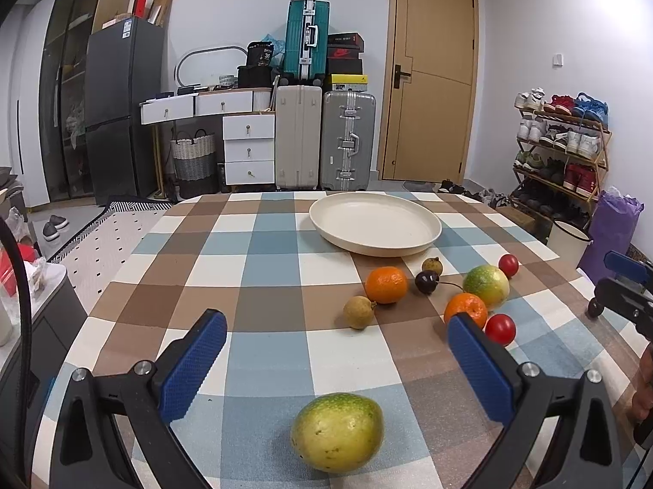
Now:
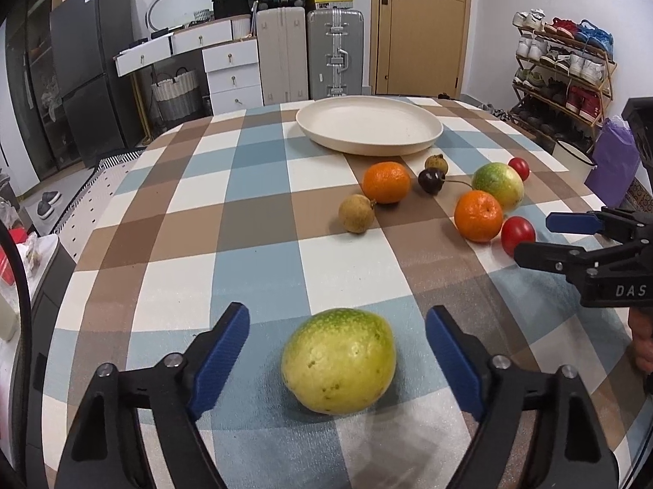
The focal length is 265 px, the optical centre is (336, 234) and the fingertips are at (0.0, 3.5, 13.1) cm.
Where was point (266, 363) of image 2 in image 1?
[274, 430]
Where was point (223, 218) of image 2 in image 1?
[239, 301]
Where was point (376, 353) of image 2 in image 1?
[369, 427]
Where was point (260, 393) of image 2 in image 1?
[267, 453]
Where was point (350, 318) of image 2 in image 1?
[350, 401]
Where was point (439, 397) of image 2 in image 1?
[421, 464]
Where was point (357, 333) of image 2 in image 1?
[355, 412]
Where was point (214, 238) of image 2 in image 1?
[231, 318]
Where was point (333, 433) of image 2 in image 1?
out of view
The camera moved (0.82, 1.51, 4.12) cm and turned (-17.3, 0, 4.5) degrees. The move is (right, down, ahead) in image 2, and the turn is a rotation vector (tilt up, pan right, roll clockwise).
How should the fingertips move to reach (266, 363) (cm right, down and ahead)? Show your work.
Same point in image 1: (274, 430)
Lens distortion: too large to triangulate
Depth ≈ 15.9 cm
Right of the camera ≈ -4.7 cm
Down from the camera ≈ 8.7 cm
Offset = (right, down, depth) - fingertips = (-4.7, 8.7, 15.9) - (0.0, 3.5, 13.1) = (-4.7, 5.2, 2.8) cm
If I closed now, would that point be between the fingertips? no
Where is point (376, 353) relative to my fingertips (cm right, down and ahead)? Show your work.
Same point in image 1: (369, 427)
Lens distortion: too large to triangulate
Depth ≈ 11.3 cm
Right of the camera ≈ 1.8 cm
Down from the camera ≈ 5.5 cm
Offset = (right, down, depth) - fingertips = (1.8, 5.5, 11.3) - (0.0, 3.5, 13.1) = (1.8, 2.0, -1.8) cm
If I closed now, would that point be between the fingertips? maybe
